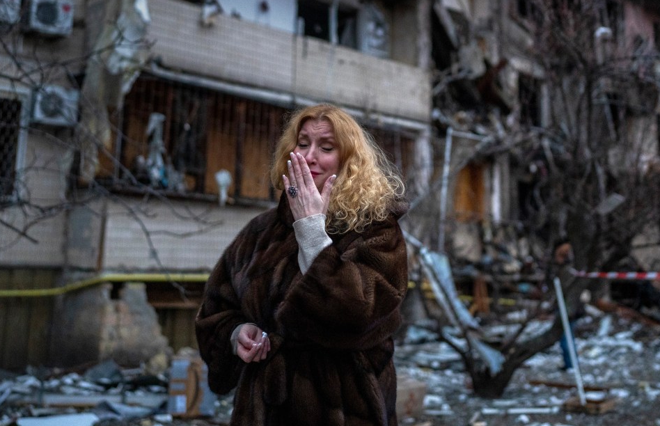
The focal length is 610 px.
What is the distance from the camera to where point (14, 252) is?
8.29 m

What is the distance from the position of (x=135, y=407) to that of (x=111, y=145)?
4.35 metres

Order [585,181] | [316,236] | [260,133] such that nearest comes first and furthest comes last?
[316,236] → [585,181] → [260,133]

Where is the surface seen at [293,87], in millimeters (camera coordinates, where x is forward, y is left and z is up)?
(10859, 654, 2248)

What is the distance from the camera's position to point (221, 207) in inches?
377

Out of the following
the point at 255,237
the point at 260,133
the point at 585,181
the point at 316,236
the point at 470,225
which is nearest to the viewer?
the point at 316,236

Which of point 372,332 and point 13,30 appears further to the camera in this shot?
point 13,30

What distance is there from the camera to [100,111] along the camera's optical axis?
26.1ft

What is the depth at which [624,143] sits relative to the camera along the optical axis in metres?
7.53

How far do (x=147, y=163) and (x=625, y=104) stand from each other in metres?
6.44

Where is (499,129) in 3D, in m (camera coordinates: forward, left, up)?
(12.98, -3.62, 1.79)

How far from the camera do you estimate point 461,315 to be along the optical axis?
278 inches

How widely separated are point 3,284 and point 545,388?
7.10 meters

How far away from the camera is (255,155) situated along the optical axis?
10.8m

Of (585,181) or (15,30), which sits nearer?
(15,30)

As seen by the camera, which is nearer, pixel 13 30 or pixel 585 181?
pixel 13 30

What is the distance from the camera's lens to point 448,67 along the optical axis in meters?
14.4

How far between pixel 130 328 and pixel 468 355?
4.50m

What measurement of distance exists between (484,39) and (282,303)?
1476 centimetres

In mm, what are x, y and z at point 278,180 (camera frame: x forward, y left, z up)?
(2668, 225, 142)

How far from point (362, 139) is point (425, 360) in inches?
284

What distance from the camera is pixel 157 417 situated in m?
5.52

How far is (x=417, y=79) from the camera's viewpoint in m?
12.7
